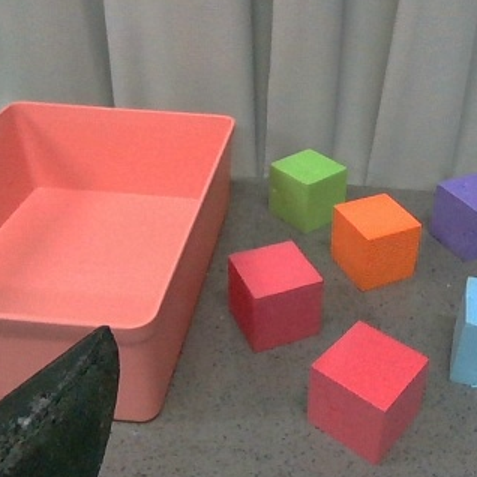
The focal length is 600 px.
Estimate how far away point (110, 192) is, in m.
0.68
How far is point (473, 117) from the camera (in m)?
0.69
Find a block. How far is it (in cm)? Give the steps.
Position in the image: (366, 381)
Opposite edges: (333, 436), (396, 341)
Size in the image = √((396 - 333)² + (436 - 341)²) = 114 px
True size ≈ 7.9 cm
Distance from the camera = focal length · true size / size in the image = 600 · 7.9 / 114 = 41.6 cm
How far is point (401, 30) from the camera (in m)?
0.61
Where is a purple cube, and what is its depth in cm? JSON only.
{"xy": [474, 210], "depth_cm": 58.2}
